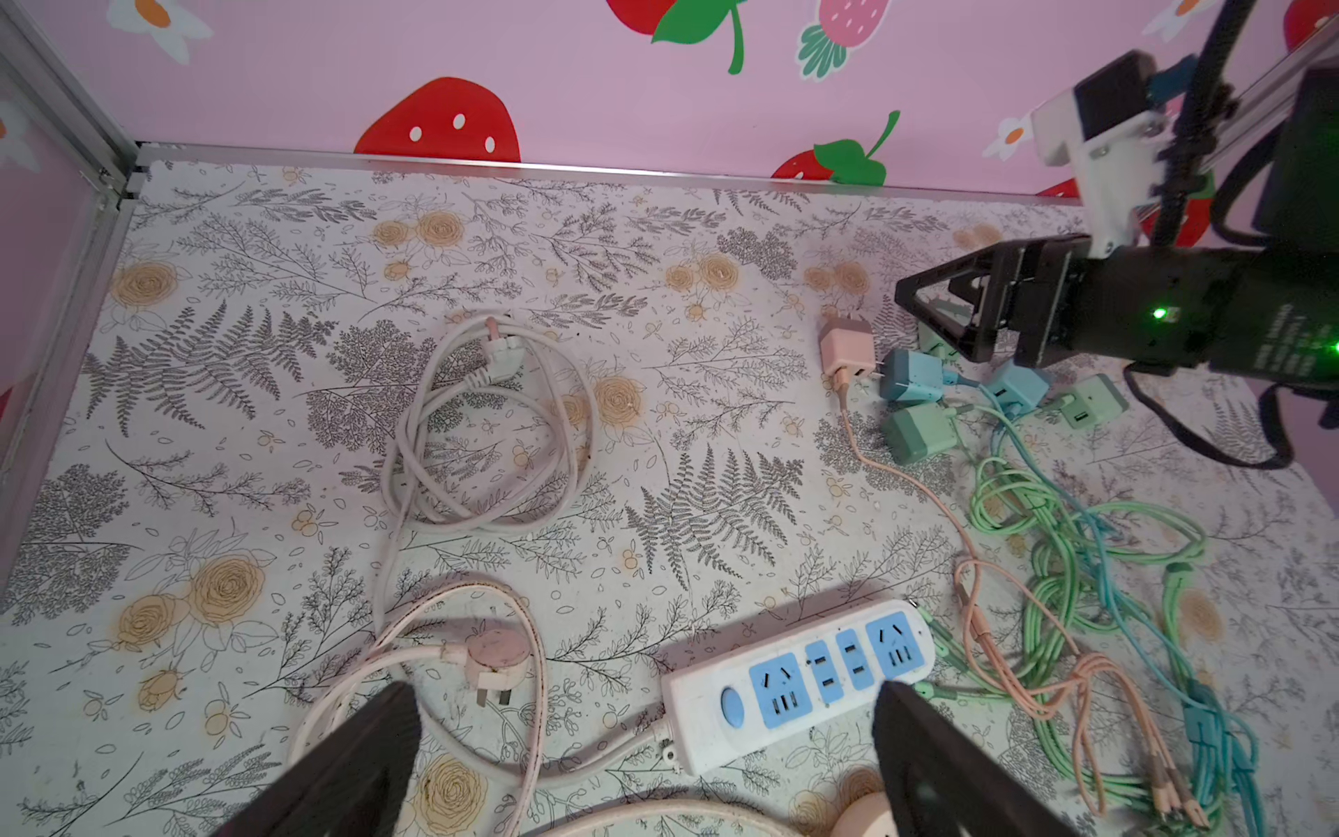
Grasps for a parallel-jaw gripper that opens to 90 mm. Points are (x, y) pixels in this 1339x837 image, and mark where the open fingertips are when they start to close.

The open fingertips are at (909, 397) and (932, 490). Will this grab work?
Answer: No

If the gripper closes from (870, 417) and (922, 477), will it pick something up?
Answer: Yes

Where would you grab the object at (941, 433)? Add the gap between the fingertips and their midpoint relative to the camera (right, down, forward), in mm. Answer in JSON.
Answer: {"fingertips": [[884, 407], [919, 476]], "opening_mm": 64, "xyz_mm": [222, 2, 414]}

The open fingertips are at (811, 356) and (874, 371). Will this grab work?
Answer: Yes

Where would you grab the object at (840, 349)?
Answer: [[821, 317], [863, 393]]

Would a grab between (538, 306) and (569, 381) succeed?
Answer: No

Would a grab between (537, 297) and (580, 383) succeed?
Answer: No

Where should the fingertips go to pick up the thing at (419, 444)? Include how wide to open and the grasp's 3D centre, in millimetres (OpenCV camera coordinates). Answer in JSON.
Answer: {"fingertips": [[450, 557], [490, 495]], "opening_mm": 47, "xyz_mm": [-124, 56, 326]}

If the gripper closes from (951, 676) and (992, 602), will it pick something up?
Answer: Yes

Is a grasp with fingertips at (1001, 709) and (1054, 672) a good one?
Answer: Yes

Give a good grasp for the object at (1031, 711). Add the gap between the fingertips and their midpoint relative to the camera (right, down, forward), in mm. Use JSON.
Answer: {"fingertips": [[955, 663], [992, 625]], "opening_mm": 47, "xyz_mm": [248, 146, 357]}

